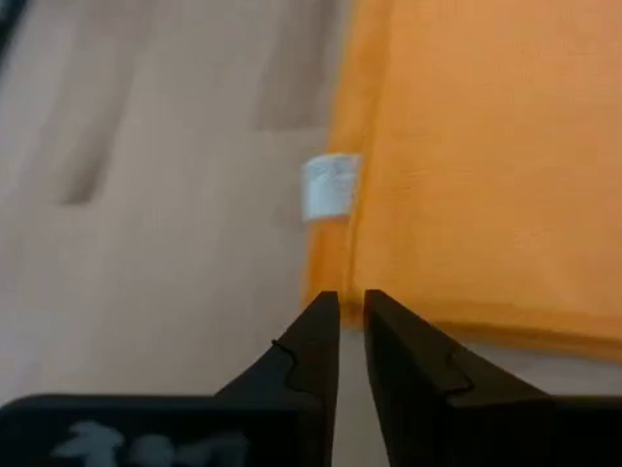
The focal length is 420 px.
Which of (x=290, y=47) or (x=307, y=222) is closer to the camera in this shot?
(x=307, y=222)

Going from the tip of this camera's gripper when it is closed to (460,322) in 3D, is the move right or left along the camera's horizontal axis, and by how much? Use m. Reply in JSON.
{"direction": "right", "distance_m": 0.030}

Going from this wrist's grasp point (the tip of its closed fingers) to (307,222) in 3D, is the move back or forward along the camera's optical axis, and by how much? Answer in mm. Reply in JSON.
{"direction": "forward", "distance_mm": 31}

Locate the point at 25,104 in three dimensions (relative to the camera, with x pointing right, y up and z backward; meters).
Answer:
(-0.144, 0.065, -0.208)

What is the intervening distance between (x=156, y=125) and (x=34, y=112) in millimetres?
77

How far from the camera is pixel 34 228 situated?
17.8 centimetres

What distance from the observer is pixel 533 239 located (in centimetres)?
11.7

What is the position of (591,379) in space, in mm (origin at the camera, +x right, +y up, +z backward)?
(70, -37, -104)

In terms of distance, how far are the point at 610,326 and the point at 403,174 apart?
69mm

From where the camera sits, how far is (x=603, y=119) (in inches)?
4.83

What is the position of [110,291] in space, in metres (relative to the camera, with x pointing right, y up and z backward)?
(-0.075, -0.021, -0.155)

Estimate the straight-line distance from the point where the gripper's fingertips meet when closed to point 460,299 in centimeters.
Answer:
3.2

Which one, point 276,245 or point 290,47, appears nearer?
point 276,245

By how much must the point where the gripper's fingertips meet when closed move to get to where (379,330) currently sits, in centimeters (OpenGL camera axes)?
(0.4, -0.1, 2.2)

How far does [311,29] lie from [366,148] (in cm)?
6.4

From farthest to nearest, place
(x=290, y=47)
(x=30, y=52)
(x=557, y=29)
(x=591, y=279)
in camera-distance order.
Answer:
1. (x=30, y=52)
2. (x=290, y=47)
3. (x=557, y=29)
4. (x=591, y=279)

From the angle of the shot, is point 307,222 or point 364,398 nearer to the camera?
point 364,398

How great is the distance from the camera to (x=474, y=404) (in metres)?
0.05

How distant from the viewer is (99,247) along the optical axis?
0.16 metres

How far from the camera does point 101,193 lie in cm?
17.3

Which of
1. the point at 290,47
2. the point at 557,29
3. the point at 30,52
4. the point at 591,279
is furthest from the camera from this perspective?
the point at 30,52

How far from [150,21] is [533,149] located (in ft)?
0.59

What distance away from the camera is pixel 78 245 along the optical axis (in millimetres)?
167

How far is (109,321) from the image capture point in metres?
0.15

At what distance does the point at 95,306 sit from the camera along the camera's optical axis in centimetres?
15.5

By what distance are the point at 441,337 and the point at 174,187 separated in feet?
0.40

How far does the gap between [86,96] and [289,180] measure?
119 mm
